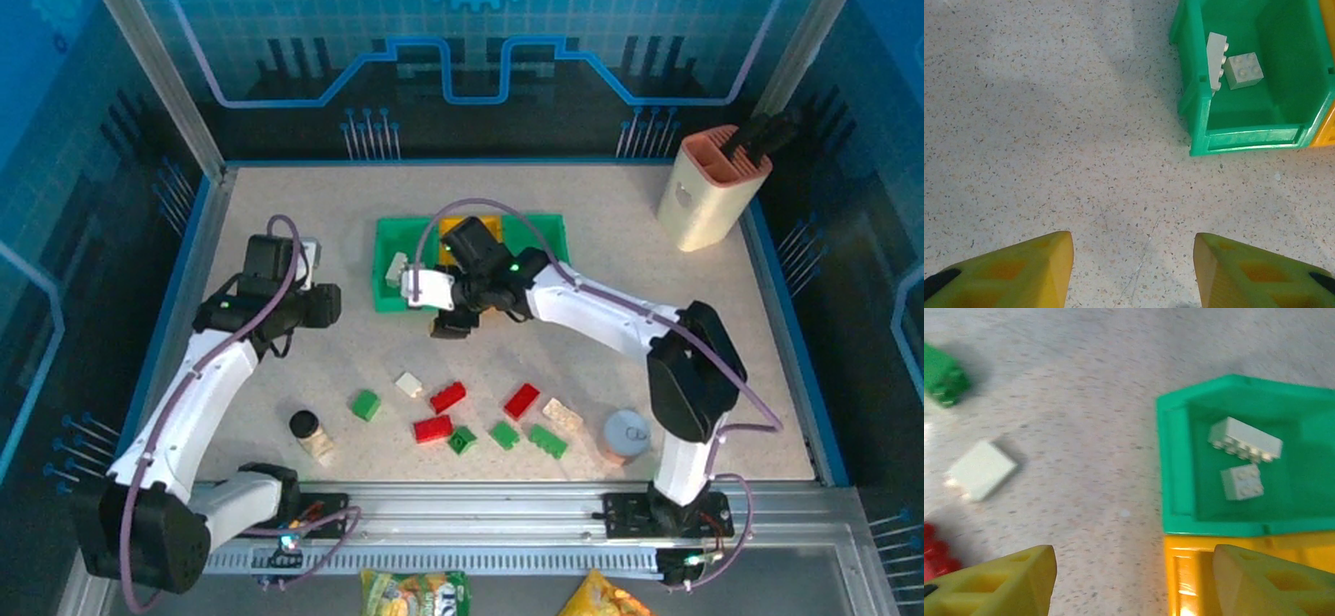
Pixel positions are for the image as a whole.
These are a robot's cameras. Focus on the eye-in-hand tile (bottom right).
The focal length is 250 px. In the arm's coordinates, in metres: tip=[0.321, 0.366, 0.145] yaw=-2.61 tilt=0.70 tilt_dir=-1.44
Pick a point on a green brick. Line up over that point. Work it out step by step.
Green brick: pixel (942, 381)
Going straight down, the gripper lands at: (1084, 530)
Offset right in the image ≈ -0.108 m
Offset up in the image ≈ 0.108 m
Image right, in the arm's axes = (cos(yaw), sin(yaw)) = (cos(-2.61), sin(-2.61)) = (-0.862, -0.507)
Image up, in the arm's axes = (-sin(yaw), cos(yaw)) = (0.507, -0.862)
Move = offset right · image right + offset up · image up = -0.108 · (-0.862, -0.507) + 0.108 · (0.507, -0.862) = (0.148, -0.038) m
Goal = tip + move = (0.321, 0.366) + (0.148, -0.038) = (0.469, 0.328) m
Length of the move = √(0.148² + (-0.038)²) = 0.153 m
Lined up already (within 0.02 m)? 0.153 ≥ 0.02, so no
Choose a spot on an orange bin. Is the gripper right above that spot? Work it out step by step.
Orange bin: pixel (1193, 577)
Going straight down, the gripper lands at: (1084, 530)
Offset right in the image ≈ 0.077 m
Offset up in the image ≈ -0.034 m
Image right, in the arm's axes = (cos(yaw), sin(yaw)) = (cos(-2.61), sin(-2.61)) = (-0.862, -0.507)
Image up, in the arm's axes = (-sin(yaw), cos(yaw)) = (0.507, -0.862)
Move = offset right · image right + offset up · image up = 0.077 · (-0.862, -0.507) + (-0.034) · (0.507, -0.862) = (-0.084, -0.010) m
Goal = tip + move = (0.321, 0.366) + (-0.084, -0.010) = (0.237, 0.356) m
Length of the move = √((-0.084)² + (-0.010)²) = 0.085 m
Lined up (within 0.02 m)? 0.085 ≥ 0.02, so no
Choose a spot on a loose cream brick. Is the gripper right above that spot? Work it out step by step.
Loose cream brick: pixel (980, 470)
Going straight down, the gripper lands at: (1084, 530)
Offset right in the image ≈ -0.082 m
Offset up in the image ≈ 0.047 m
Image right, in the arm's axes = (cos(yaw), sin(yaw)) = (cos(-2.61), sin(-2.61)) = (-0.862, -0.507)
Image up, in the arm's axes = (-sin(yaw), cos(yaw)) = (0.507, -0.862)
Move = offset right · image right + offset up · image up = -0.082 · (-0.862, -0.507) + 0.047 · (0.507, -0.862) = (0.095, 0.001) m
Goal = tip + move = (0.321, 0.366) + (0.095, 0.001) = (0.416, 0.367) m
Length of the move = √(0.095² + 0.001²) = 0.095 m
Lined up (within 0.02 m)? 0.095 ≥ 0.02, so no
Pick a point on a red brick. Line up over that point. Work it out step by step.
Red brick: pixel (935, 555)
Going straight down, the gripper lands at: (1084, 530)
Offset right in the image ≈ -0.101 m
Offset up in the image ≈ -0.012 m
Image right, in the arm's axes = (cos(yaw), sin(yaw)) = (cos(-2.61), sin(-2.61)) = (-0.862, -0.507)
Image up, in the arm's axes = (-sin(yaw), cos(yaw)) = (0.507, -0.862)
Move = offset right · image right + offset up · image up = -0.101 · (-0.862, -0.507) + (-0.012) · (0.507, -0.862) = (0.081, 0.062) m
Goal = tip + move = (0.321, 0.366) + (0.081, 0.062) = (0.402, 0.428) m
Length of the move = √(0.081² + 0.062²) = 0.102 m
Lined up already (within 0.02 m)? 0.102 ≥ 0.02, so no
